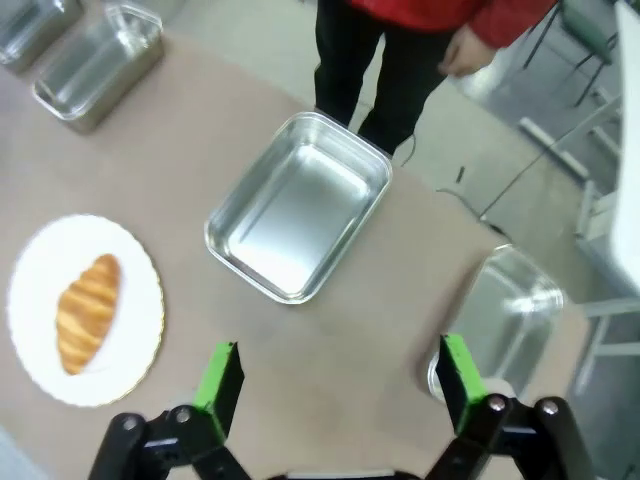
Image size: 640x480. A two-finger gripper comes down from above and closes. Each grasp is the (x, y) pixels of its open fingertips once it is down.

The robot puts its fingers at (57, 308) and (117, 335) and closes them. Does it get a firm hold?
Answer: Yes

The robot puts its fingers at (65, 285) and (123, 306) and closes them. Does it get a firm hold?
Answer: Yes

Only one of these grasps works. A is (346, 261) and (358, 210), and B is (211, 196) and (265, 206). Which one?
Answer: B

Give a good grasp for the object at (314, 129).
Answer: [[259, 140], [282, 181]]

